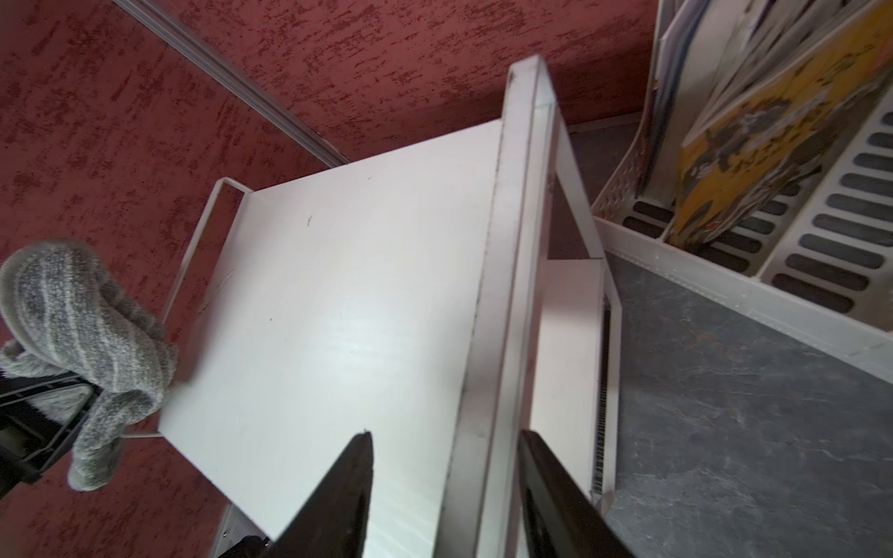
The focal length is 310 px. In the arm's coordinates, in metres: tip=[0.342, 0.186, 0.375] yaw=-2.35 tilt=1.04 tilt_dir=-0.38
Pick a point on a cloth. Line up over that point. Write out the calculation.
Cloth: pixel (79, 326)
Spot straight below the gripper: (569, 444)
Error right in the image ≈ -0.227 m
Error up in the image ≈ 0.059 m
Image right, in the arm's axes = (cos(yaw), sin(yaw)) = (cos(-2.35), sin(-2.35)) = (-0.703, -0.711)
Image up, in the arm's axes = (-sin(yaw), cos(yaw)) = (0.711, -0.703)
Move = error right × image right + error up × image up = -0.227 × (-0.703, -0.711) + 0.059 × (0.711, -0.703) = (0.202, 0.120) m
Goal = tip + move = (0.342, 0.186) + (0.202, 0.120) = (0.544, 0.306) m
Distance to move = √(0.202² + 0.120²) = 0.235 m
Lined up to begin with (within 0.02 m)? 0.235 ≥ 0.02, so no
